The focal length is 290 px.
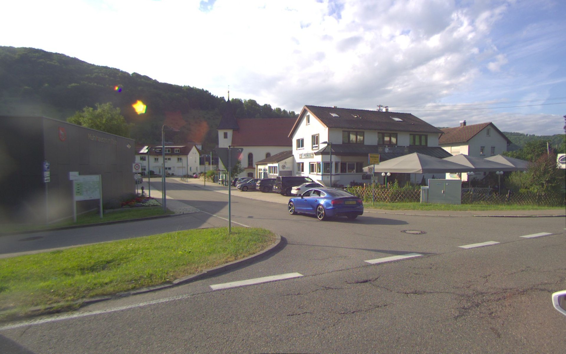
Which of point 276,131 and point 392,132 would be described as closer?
point 392,132

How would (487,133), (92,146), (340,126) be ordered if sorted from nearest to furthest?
1. (92,146)
2. (340,126)
3. (487,133)

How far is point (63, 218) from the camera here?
17.3m

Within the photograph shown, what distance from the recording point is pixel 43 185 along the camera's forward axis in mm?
13858

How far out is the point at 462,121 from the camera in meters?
47.2

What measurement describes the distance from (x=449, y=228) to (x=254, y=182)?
30361 mm

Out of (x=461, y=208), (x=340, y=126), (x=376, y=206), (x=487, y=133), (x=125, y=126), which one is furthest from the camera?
(x=125, y=126)

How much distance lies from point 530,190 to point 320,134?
61.7ft

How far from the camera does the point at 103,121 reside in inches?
2068

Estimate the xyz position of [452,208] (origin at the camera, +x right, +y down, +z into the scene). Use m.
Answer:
(8.66, 1.47, 15.04)

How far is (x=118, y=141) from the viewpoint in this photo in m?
26.6

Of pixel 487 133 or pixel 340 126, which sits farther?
pixel 487 133

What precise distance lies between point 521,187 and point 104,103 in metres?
62.7

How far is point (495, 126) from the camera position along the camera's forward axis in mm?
43752

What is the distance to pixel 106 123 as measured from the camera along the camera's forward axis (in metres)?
51.4

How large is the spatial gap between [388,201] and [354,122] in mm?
15393

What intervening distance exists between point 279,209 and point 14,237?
457 inches

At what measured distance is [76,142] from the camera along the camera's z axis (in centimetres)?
1945

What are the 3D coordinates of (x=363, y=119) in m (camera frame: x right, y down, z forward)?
(9.39, -6.92, 34.79)

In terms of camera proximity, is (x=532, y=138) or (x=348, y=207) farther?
(x=532, y=138)

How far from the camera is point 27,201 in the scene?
52.1 feet

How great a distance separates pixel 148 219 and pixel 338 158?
21.4 m

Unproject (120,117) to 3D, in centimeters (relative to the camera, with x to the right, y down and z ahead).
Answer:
(-3287, -1185, 5804)
